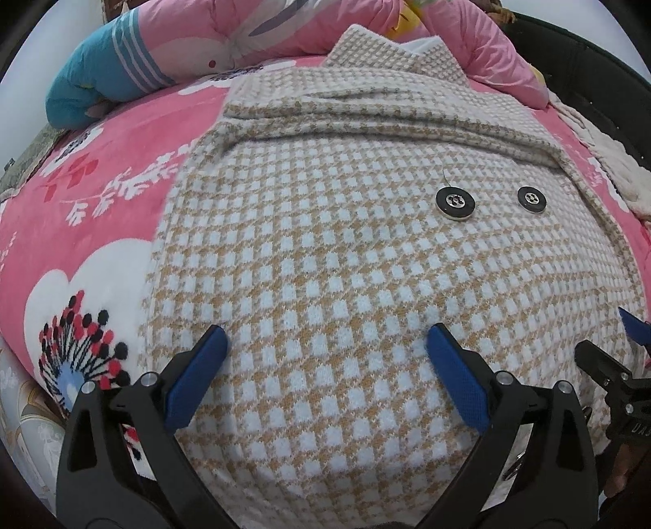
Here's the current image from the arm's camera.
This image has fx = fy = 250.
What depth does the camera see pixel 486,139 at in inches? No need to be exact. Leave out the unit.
7
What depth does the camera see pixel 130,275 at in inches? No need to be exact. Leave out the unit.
5
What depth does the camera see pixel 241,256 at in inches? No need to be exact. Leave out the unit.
5
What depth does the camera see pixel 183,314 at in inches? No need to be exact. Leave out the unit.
4
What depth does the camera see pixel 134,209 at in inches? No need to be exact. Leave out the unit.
6
